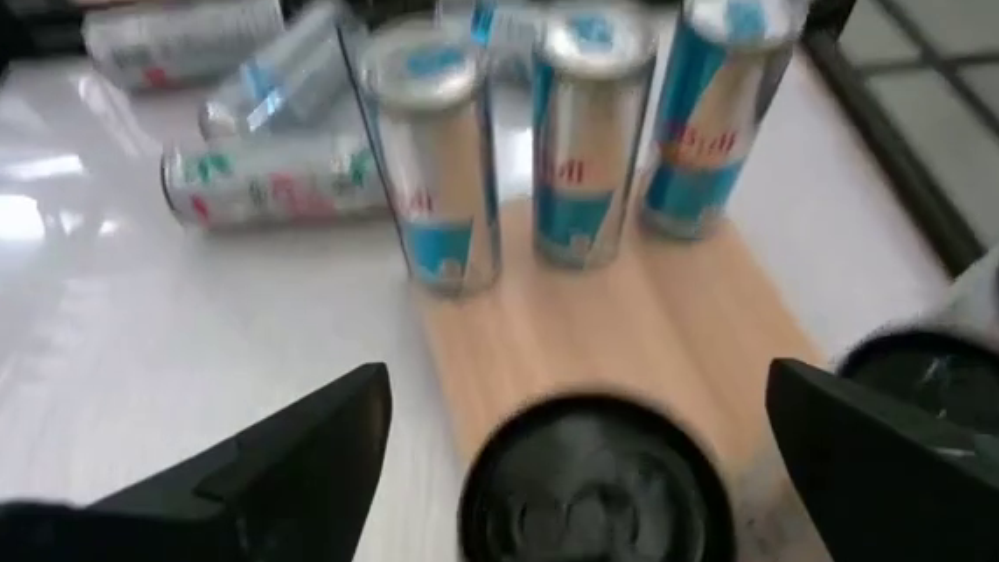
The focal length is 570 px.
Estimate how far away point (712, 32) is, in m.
0.24
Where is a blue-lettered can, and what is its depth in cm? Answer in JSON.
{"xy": [424, 65], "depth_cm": 22.7}
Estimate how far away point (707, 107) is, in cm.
25.9
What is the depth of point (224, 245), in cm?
40.4
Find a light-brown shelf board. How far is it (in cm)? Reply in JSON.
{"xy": [663, 328], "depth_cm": 31.3}
